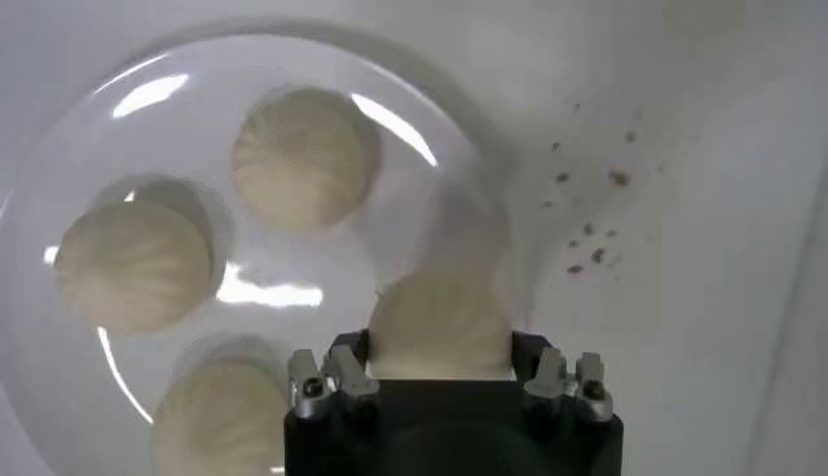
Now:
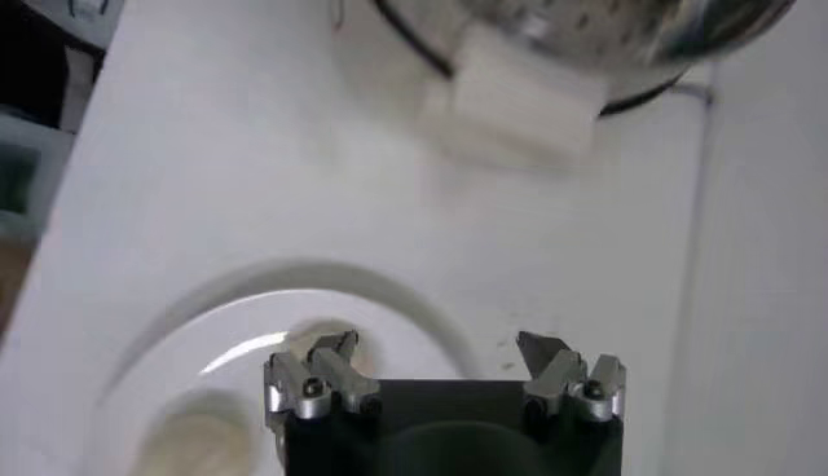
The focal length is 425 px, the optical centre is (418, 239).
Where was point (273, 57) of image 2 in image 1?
out of view
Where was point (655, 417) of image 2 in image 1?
[715, 280]
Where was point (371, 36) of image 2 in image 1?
out of view
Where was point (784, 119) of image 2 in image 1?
out of view
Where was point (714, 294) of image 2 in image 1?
out of view
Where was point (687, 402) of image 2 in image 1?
[764, 267]
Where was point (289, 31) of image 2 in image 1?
out of view
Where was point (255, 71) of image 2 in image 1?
out of view
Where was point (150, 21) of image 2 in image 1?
out of view
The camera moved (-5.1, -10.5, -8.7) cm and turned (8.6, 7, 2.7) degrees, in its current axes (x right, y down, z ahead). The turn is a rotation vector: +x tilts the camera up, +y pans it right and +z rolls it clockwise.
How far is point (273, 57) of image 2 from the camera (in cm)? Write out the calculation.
In image 1: out of view, so can't triangulate
Depth by eye ≈ 36.9 cm
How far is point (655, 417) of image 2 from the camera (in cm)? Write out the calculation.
In image 1: (715, 280)
Lens distortion: small
Corrected for the turn = (715, 280) rotated by (-8.6, -7, -2.7) degrees = (652, 328)
Shift in y = 328 − 417 = -89 px
Pixels from centre = 328 − 239 = 89 px
Depth = (focal length × move down − pixels from centre × move ahead) / shift = (425 × (-10.5) − 89 × (-8.7)) / (-89) = (-4462.5 − (-774.3)) / (-89) = -3688.2 / (-89) = 41.4 cm
